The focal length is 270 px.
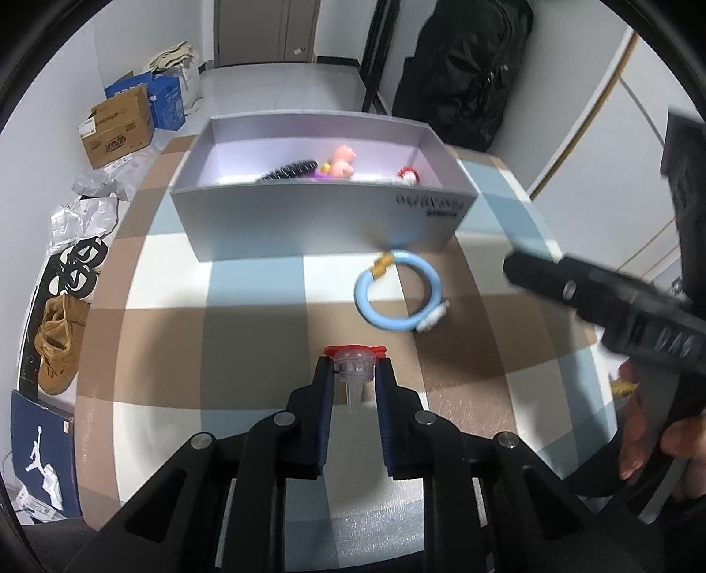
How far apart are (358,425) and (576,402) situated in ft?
0.599

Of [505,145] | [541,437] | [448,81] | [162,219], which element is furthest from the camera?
[505,145]

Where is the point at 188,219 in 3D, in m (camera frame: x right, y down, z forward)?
(-0.091, -0.045, 0.127)

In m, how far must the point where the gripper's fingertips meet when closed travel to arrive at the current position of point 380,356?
0.019

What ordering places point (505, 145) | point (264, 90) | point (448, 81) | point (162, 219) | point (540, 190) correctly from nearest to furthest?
point (162, 219) < point (448, 81) < point (540, 190) < point (505, 145) < point (264, 90)

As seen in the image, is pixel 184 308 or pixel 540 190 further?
pixel 540 190

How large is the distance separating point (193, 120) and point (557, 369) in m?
1.547

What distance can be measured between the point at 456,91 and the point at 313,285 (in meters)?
0.440

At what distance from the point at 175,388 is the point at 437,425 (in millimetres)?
133

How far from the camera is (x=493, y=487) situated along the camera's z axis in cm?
5.5

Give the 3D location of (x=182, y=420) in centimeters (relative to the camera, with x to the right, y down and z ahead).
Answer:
(-9.1, 6.4, 11.5)

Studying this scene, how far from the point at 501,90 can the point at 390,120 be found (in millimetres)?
344

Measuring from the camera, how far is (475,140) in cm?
39.6

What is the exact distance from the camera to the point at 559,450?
135 mm

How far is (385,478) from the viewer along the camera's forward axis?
120 millimetres

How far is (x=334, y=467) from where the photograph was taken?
0.119 metres

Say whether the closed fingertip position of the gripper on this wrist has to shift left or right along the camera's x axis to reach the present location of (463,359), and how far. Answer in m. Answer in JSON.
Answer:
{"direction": "right", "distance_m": 0.071}

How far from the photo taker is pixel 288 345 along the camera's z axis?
0.484ft

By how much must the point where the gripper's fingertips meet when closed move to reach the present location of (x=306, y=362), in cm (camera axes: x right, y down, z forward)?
(-2.5, -0.1, 1.4)

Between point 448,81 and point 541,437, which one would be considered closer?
point 541,437

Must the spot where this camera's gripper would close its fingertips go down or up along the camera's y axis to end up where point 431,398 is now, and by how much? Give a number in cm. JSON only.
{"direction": "down", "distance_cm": 2.2}

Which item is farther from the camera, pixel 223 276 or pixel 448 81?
pixel 448 81

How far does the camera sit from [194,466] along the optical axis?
0.179 feet

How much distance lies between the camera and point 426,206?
152 millimetres

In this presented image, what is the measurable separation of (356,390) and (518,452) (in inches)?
2.95

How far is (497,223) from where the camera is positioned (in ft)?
0.769

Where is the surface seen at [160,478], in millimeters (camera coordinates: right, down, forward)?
(-51, 48, 47)
